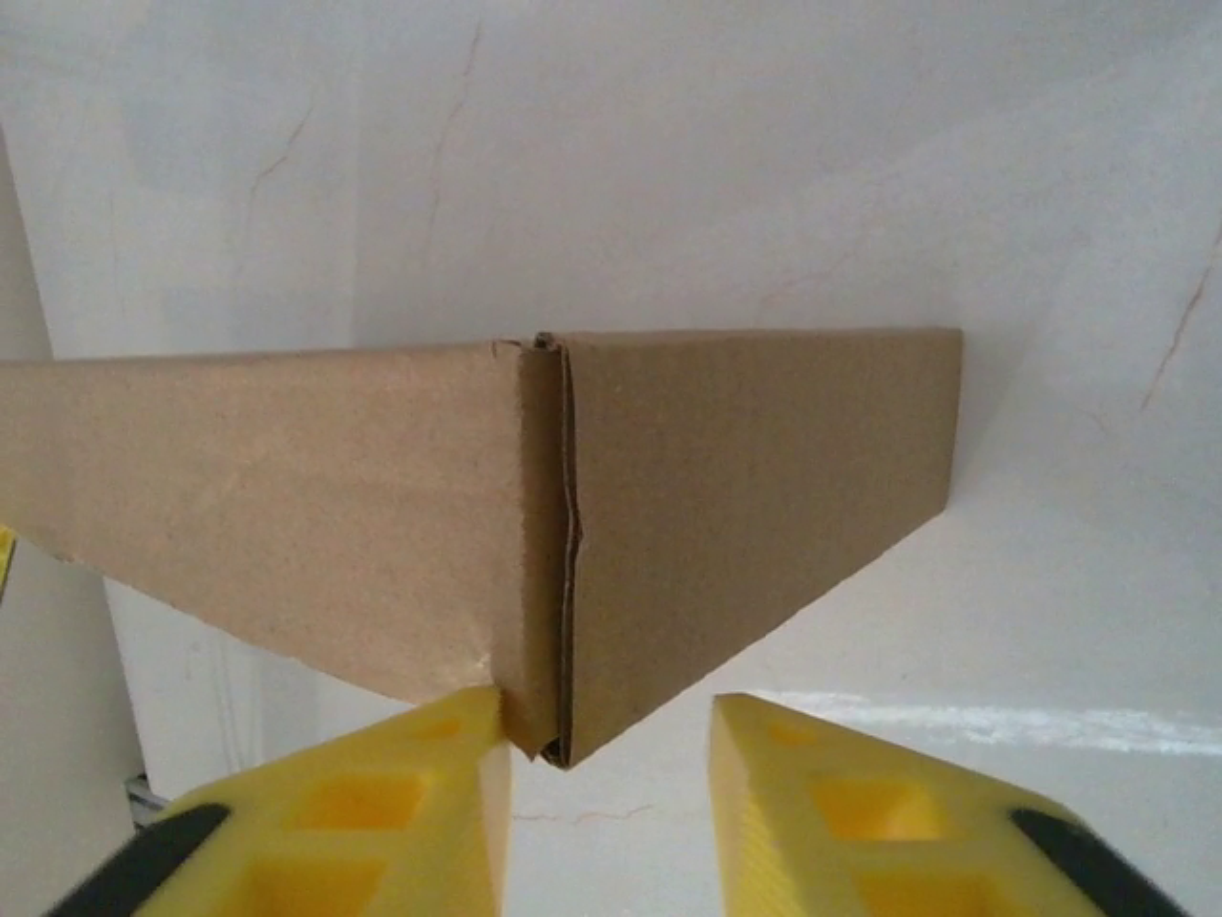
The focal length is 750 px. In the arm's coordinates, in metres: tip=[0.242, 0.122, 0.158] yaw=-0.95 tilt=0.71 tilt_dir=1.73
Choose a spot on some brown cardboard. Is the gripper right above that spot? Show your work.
Brown cardboard: pixel (569, 520)
Going straight down, the gripper lands at: (647, 706)
Error right in the picture ≈ -0.004 m
Error up in the picture ≈ 0.027 m
Picture right, in the arm's axes = (cos(yaw), sin(yaw)) = (cos(-0.95), sin(-0.95)) = (0.582, -0.813)
Picture up, in the arm's axes = (-sin(yaw), cos(yaw)) = (0.813, 0.582)
Move = error right · picture right + error up · picture up = -0.004 · (0.582, -0.813) + 0.027 · (0.813, 0.582) = (0.020, 0.019) m
Goal = tip + move = (0.242, 0.122) + (0.020, 0.019) = (0.262, 0.141) m
Length of the move = √(0.020² + 0.019²) = 0.028 m
Lined up (within 0.02 m)? 0.028 ≥ 0.02, so no
